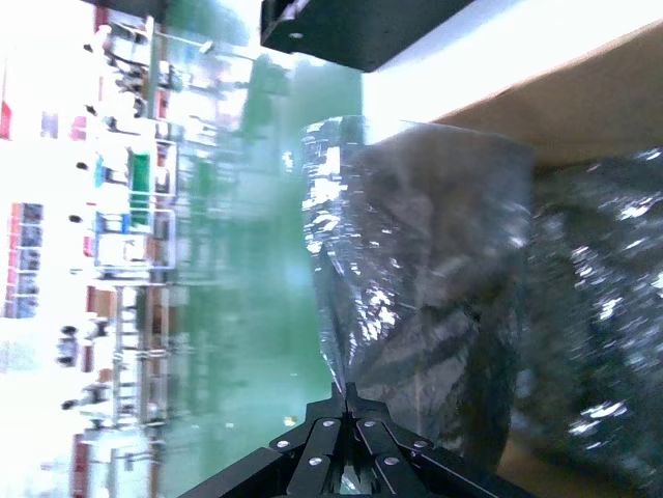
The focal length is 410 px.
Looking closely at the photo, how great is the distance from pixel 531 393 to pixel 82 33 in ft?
26.957

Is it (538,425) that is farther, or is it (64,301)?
(64,301)

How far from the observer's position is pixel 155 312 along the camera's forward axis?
5.830 m

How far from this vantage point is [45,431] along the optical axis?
6137 millimetres

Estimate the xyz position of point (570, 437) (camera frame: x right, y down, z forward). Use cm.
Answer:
(18.0, 14.2, 30.0)

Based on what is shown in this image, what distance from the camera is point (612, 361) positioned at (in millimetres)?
278

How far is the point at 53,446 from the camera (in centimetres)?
615.3

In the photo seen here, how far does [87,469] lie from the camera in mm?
5987

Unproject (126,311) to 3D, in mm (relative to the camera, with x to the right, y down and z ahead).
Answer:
(-2848, 911, 5705)

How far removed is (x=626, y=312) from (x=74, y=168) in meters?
7.622

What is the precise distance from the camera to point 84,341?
6396 millimetres

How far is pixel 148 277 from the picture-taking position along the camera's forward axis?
20.187 feet

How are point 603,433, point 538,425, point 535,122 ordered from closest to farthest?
point 535,122 → point 603,433 → point 538,425

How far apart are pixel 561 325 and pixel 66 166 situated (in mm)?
7616

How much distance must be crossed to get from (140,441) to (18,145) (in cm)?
486.3

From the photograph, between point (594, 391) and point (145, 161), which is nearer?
point (594, 391)

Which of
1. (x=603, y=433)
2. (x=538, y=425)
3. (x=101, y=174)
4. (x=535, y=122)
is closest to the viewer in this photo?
(x=535, y=122)

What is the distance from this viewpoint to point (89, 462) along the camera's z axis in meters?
5.990

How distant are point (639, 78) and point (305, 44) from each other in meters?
0.393

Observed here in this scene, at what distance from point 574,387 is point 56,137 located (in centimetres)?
777.3

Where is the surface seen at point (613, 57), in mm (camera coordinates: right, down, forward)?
(113, -75, 160)

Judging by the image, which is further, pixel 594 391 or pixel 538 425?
pixel 538 425

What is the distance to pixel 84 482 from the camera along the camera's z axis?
5936 mm
